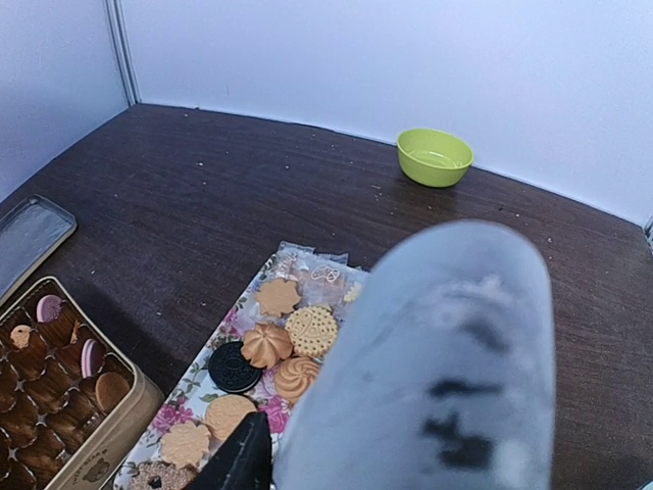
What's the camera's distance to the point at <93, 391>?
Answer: The depth is 8.4 in.
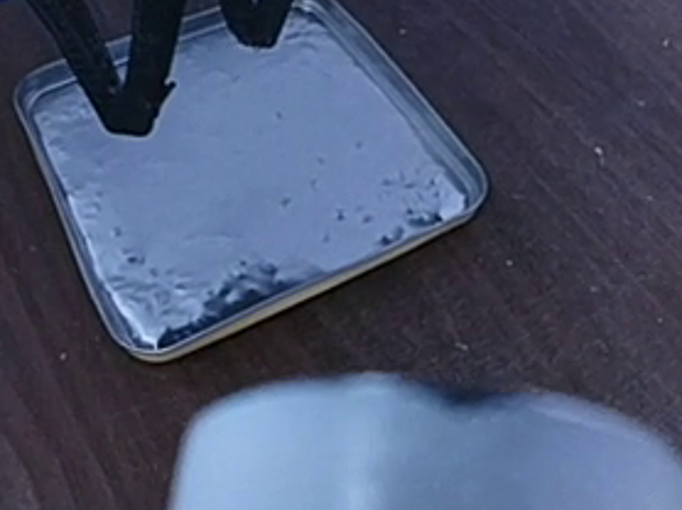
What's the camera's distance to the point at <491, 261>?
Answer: The depth is 14.8 in.
